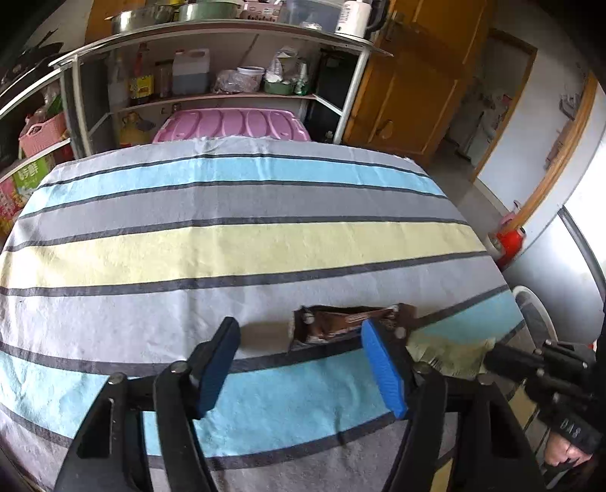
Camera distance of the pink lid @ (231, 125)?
I'd say 69 centimetres.
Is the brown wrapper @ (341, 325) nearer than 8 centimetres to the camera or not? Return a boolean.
false
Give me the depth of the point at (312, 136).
The point at (312, 136) sits about 110 centimetres away.
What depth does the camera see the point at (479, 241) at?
Around 24 centimetres.
